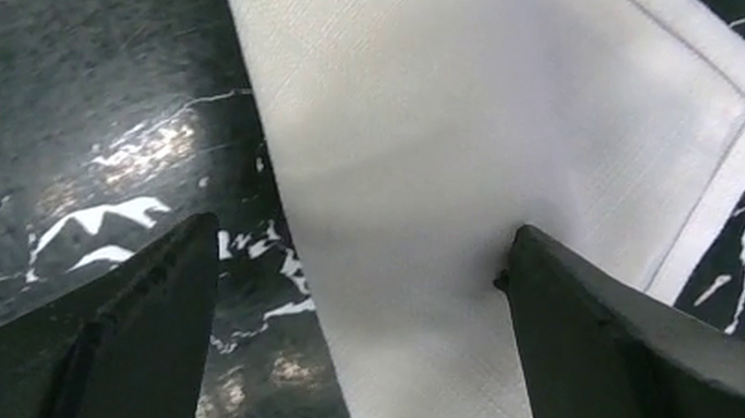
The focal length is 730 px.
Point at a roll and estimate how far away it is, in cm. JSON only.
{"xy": [375, 120], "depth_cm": 14.9}
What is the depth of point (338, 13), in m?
0.144
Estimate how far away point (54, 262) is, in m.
0.176
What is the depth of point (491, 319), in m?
0.160
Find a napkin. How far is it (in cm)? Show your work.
Pixel: (688, 92)
Endpoints: (273, 161), (728, 29)
Size in the image = sqrt((728 - 273)**2 + (161 - 29)**2) = 474 px
Physical size ~ 10.8 cm
Distance = focal length * physical size / size in the image = 730 * 10.8 / 474 = 16.6 cm
